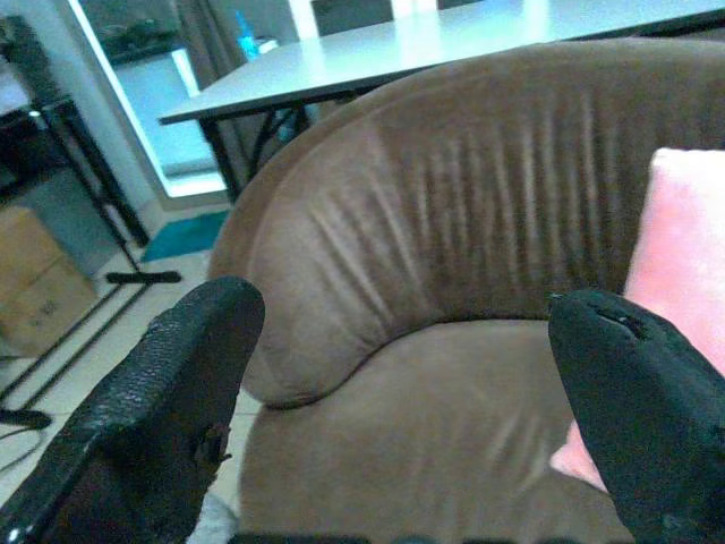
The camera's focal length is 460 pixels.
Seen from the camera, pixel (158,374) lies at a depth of 64 millimeters.
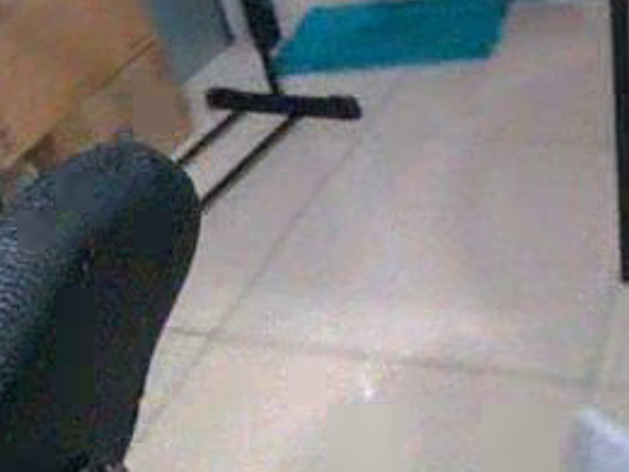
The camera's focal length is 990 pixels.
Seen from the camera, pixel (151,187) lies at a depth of 95 millimeters.
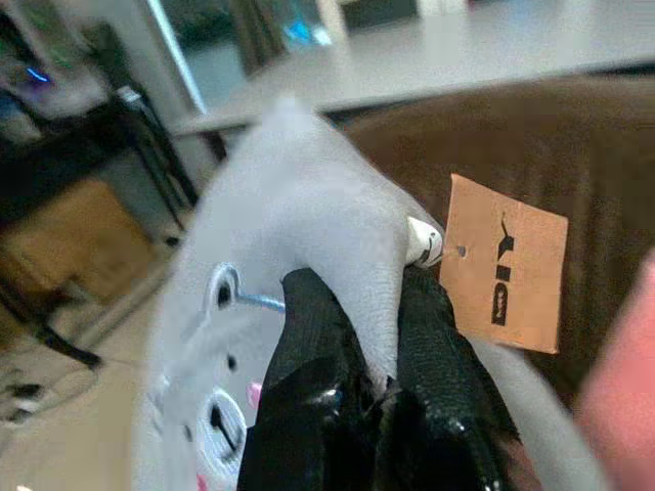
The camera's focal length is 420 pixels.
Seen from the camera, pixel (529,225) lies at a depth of 116 millimeters.
